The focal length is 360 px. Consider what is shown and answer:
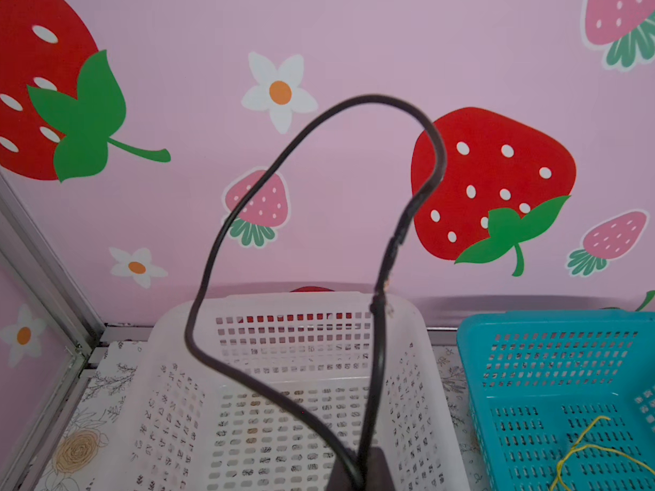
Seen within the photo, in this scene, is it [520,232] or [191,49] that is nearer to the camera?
[191,49]

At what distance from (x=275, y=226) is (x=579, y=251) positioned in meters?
0.360

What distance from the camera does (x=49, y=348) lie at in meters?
0.467

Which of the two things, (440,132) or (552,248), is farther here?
(552,248)

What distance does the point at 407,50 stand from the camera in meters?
0.290

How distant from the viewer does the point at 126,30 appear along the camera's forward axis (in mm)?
295

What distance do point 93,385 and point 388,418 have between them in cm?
33.8

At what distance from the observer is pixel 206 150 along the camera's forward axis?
1.157 ft

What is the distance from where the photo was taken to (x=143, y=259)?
1.440 feet

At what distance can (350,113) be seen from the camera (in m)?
0.324

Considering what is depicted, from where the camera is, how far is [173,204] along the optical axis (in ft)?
1.281

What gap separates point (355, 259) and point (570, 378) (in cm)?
28.5

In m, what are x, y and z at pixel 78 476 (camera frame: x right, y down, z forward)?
(-0.240, 0.210, 0.364)

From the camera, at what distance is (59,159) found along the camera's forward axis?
364mm

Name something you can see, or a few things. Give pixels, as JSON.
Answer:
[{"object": "black cable", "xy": [364, 103]}]

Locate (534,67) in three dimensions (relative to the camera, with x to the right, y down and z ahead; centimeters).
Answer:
(17.3, -13.9, 28.9)

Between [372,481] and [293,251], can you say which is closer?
[372,481]

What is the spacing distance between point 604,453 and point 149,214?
0.543 metres
